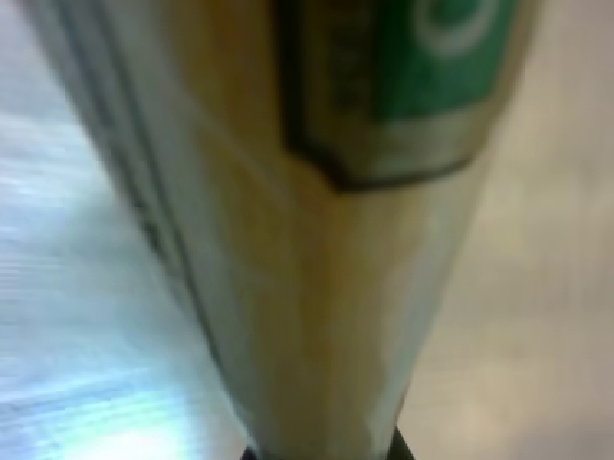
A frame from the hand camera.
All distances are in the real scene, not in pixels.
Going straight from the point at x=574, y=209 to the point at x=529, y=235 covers 5.8 centimetres.
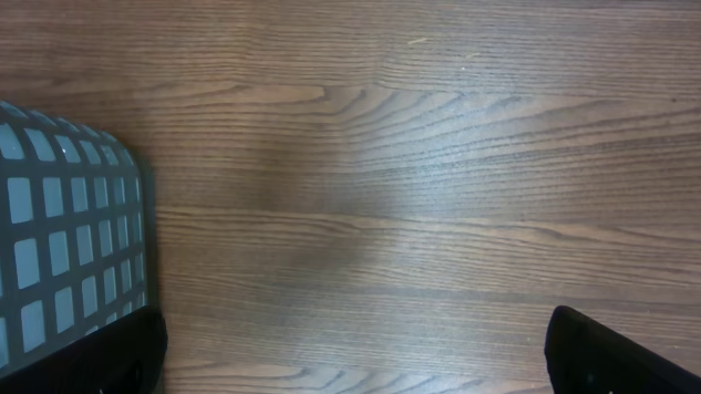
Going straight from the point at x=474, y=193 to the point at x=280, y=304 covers 22.8 centimetres.
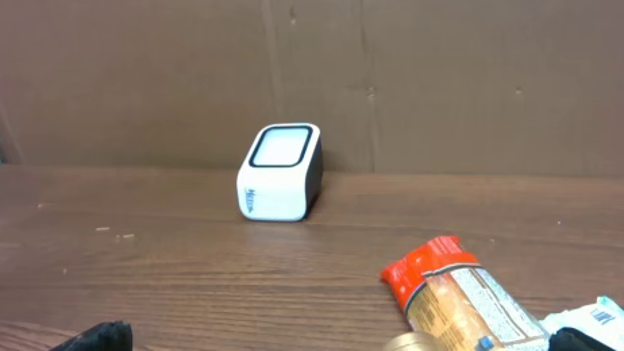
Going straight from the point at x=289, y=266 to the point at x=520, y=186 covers 32.1 centimetres.
